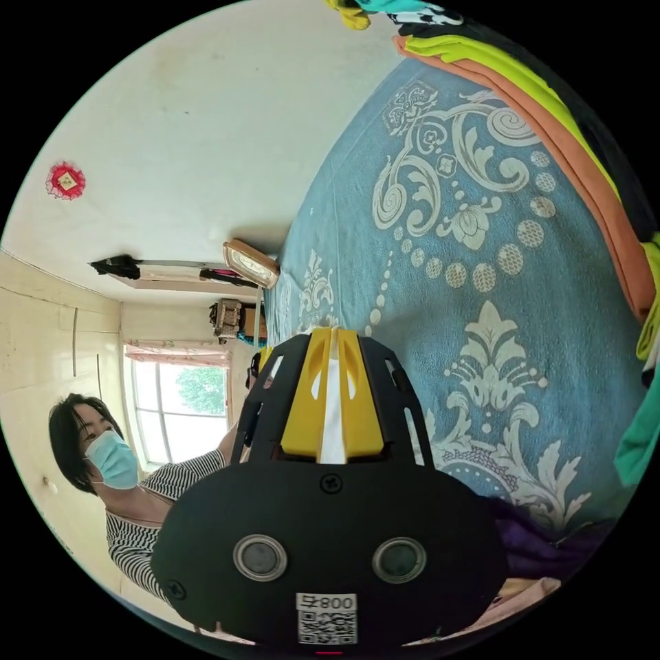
Please determine whether pixel 168,304 is closer to the camera than pixel 255,213. Yes or no? Answer: No
For this image, determine the depth of pixel 178,416. Answer in feet. Answer: 9.8 feet
Find the depth of pixel 361,437. Answer in feet. Answer: 0.2 feet
How far apart are pixel 361,437 and pixel 183,335 in real space, point to point? Answer in feet. Answer: 12.9 feet
What distance is pixel 183,335 from the camera at? Answer in feet. Answer: 9.5 feet
